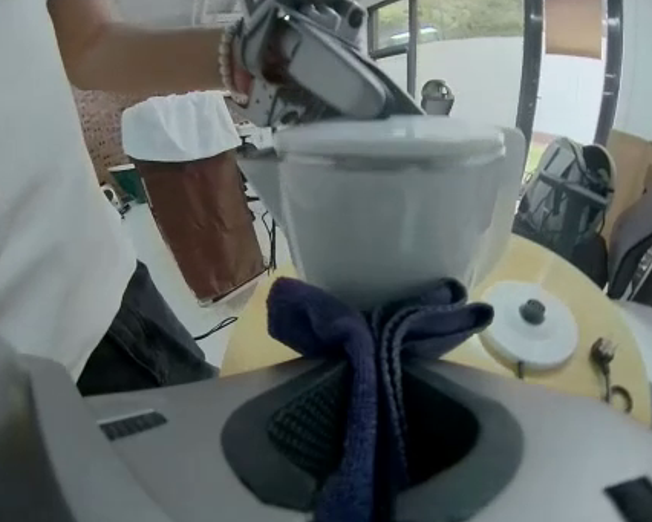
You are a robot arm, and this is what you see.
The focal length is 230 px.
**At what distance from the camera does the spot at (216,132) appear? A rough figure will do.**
32 in

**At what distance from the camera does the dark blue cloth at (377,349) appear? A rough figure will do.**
4 in

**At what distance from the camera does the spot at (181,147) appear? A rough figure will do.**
30 in

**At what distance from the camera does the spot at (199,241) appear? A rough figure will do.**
40 in

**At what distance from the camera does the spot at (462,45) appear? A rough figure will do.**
63 in

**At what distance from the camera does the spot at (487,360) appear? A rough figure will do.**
8 in

